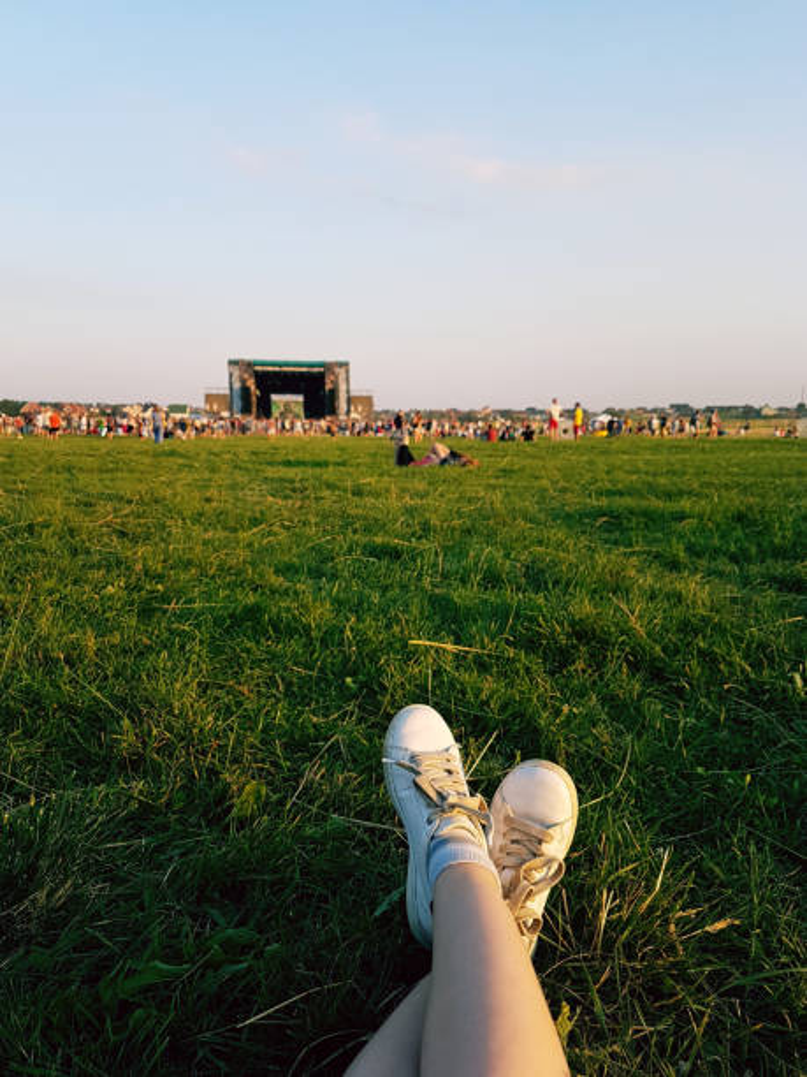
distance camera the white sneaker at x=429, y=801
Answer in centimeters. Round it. 64 cm
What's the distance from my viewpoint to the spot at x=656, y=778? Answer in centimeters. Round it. 73 cm
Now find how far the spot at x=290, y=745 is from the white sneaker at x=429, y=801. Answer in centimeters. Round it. 20 cm
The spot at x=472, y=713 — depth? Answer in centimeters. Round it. 83 cm
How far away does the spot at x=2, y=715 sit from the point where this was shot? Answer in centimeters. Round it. 78 cm
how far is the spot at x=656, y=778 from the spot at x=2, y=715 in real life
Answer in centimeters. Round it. 73 cm
